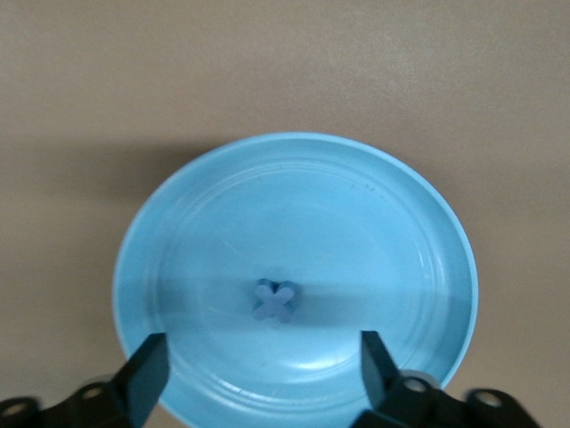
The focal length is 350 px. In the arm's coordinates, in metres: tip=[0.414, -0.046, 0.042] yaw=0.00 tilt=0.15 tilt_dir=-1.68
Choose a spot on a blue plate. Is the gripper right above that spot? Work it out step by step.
Blue plate: pixel (317, 211)
Spot straight below the gripper: (268, 302)
Gap right in the image ≈ 0.028 m
Gap up in the image ≈ 0.052 m
Image right, in the arm's axes = (cos(yaw), sin(yaw)) = (cos(0.00), sin(0.00)) = (1.000, 0.000)
Image up, in the arm's axes = (-sin(yaw), cos(yaw)) = (0.000, 1.000)
Move = gap right × image right + gap up × image up = 0.028 × (1.000, 0.000) + 0.052 × (0.000, 1.000) = (0.028, 0.052) m
Goal = tip + move = (0.414, -0.046) + (0.028, 0.052) = (0.442, 0.006) m
Distance to move = √(0.028² + 0.052²) = 0.059 m
Lined up (within 0.02 m)? 0.059 ≥ 0.02, so no
